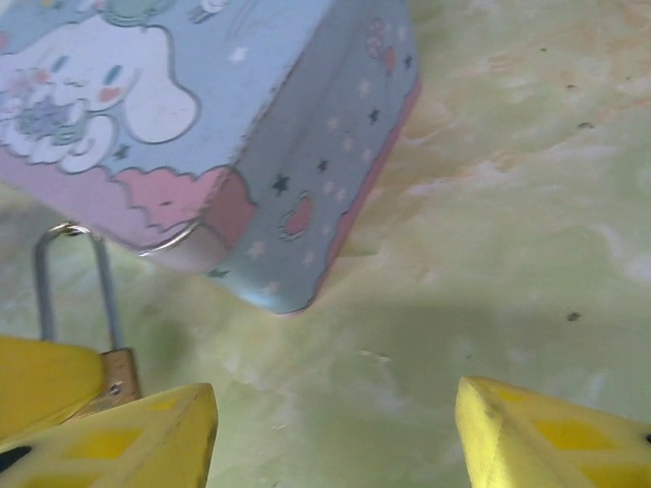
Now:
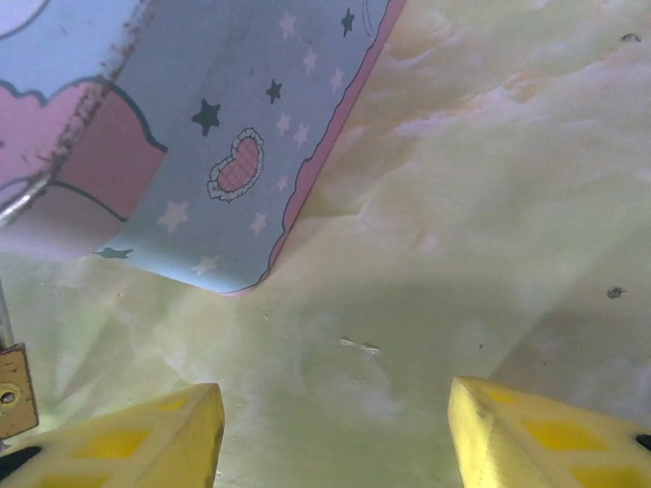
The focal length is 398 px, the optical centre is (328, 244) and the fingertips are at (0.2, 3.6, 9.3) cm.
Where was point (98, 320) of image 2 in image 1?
[175, 333]
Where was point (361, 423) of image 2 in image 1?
[374, 415]
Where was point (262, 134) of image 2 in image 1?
[314, 195]
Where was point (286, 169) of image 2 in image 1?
[329, 219]
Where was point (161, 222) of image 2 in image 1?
[249, 252]
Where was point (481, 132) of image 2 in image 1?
[472, 194]
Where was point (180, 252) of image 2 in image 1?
[258, 275]
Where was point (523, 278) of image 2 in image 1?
[502, 304]
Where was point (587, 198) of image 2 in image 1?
[552, 245]
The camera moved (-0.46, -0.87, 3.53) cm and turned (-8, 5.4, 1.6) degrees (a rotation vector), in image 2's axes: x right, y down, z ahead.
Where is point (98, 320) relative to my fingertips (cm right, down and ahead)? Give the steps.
Same point in image 1: (175, 333)
Lens distortion: small
Without the rotation = (175, 333) rotated by (8, -5.4, -1.6) degrees = (136, 283)
Disparity in x = 136 - 98 = 38 px
Pixels from centre = 136 - 328 = -192 px
Depth = (focal length * move right - pixels from centre * move ahead) / disparity = (398 * (-0.46) - (-192) * 3.53) / 38 = (-183.08 - (-677.76)) / 38 = 494.68 / 38 = 13.0 cm
Right of the camera = (x - centre x) * depth / focal length = (98 - 328) * 13.0 / 398 = -7.5 cm
Down from the camera = (y - centre y) * depth / focal length = (320 - 244) * 13.0 / 398 = 2.5 cm
From the fingertips = (right, down, depth) - fingertips = (-7.5, 2.5, 13.0) - (0.2, 3.6, 9.3) = (-7.7, -1.1, 3.7) cm
Between the fingers? no
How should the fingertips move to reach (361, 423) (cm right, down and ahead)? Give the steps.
Same point in image 1: (374, 415)
Lens distortion: small
Without the rotation = (374, 415) rotated by (8, -5.4, -1.6) degrees = (339, 351)
Disparity in y = 351 - 423 = -72 px
Pixels from centre = 351 - 244 = 107 px
Depth = (focal length * move down - pixels from centre * move ahead) / disparity = (398 * (-0.87) - 107 * 3.53) / (-72) = (-346.26 - 377.71) / (-72) = -723.97 / (-72) = 10.1 cm
Right of the camera = (x - centre x) * depth / focal length = (361 - 328) * 10.1 / 398 = 0.8 cm
Down from the camera = (y - centre y) * depth / focal length = (423 - 244) * 10.1 / 398 = 4.5 cm
From the fingertips = (right, down, depth) - fingertips = (0.8, 4.5, 10.1) - (0.2, 3.6, 9.3) = (0.6, 0.9, 0.8) cm
Between the fingers? maybe
